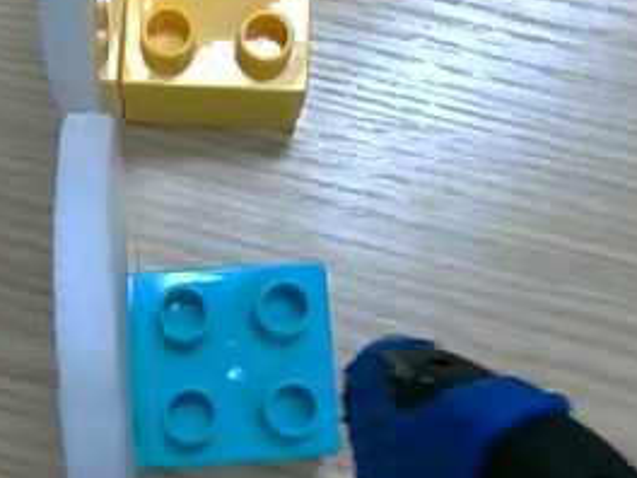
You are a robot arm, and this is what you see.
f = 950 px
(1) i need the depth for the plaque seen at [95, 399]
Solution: 9.4 centimetres
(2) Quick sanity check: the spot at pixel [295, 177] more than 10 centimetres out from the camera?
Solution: yes
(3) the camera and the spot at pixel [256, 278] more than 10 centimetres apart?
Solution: yes
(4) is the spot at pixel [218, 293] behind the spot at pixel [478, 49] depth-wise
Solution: no
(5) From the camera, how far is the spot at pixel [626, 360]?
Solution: 18.5 centimetres
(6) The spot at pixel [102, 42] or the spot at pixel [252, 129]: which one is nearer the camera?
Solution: the spot at pixel [102, 42]
